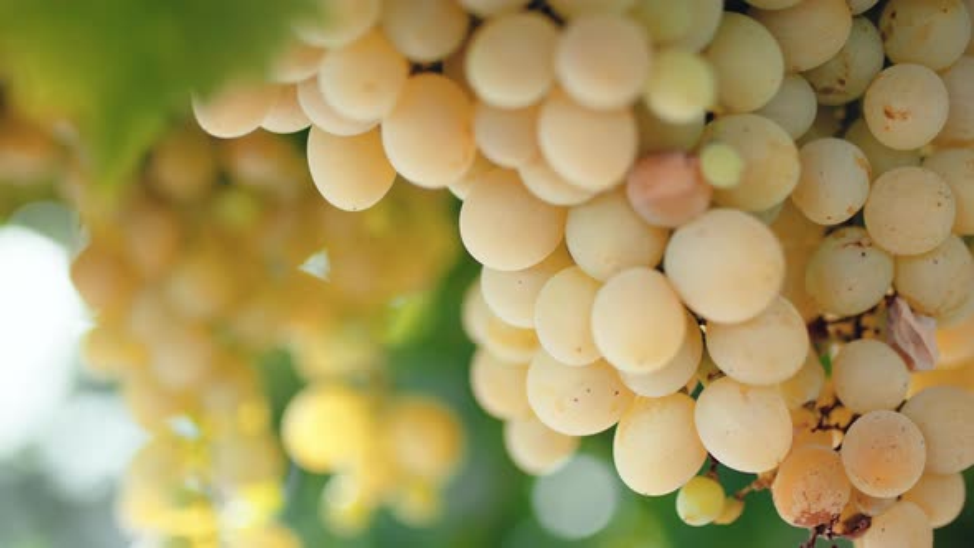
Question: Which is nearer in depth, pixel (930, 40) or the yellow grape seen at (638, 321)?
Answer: the yellow grape seen at (638, 321)

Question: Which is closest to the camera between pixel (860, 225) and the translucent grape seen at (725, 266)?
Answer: the translucent grape seen at (725, 266)

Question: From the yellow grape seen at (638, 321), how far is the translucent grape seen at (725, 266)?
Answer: 1.7 cm

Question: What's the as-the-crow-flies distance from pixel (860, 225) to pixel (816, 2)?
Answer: 4.4 cm

